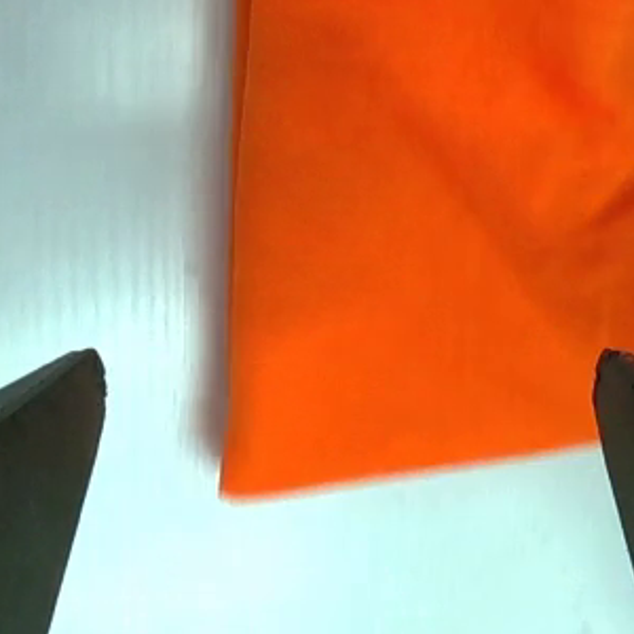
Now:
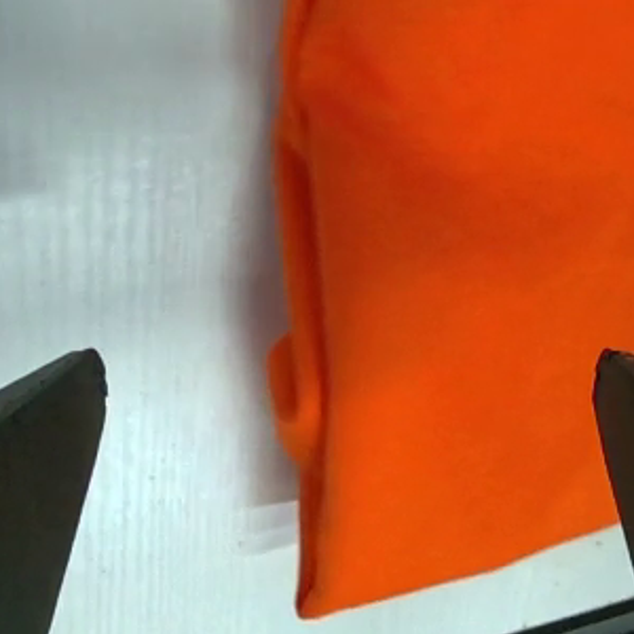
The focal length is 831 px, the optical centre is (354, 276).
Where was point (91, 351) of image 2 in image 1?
on the gripper
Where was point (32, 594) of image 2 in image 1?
on the gripper
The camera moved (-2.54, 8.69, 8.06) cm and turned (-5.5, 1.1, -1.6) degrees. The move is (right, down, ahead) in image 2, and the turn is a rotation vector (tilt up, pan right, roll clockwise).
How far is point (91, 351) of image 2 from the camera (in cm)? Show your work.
Match in image 1: it moves with the camera, so can't triangulate
Depth ≈ 14.5 cm
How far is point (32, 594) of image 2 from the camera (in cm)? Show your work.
Match in image 1: it moves with the camera, so can't triangulate
Depth ≈ 11.7 cm
